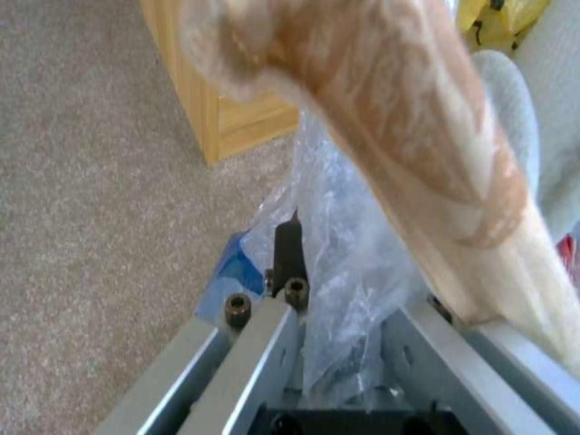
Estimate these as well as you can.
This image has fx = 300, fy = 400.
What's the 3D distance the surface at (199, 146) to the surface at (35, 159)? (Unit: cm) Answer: 21.2 centimetres.
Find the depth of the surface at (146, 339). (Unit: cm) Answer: 31.6 centimetres.
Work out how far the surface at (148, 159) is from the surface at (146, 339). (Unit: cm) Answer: 19.7 centimetres.
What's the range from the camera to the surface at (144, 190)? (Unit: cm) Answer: 39.4 centimetres.
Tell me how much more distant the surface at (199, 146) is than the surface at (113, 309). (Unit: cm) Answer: 11.8 centimetres.
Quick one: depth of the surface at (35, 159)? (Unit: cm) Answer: 38.7 centimetres.
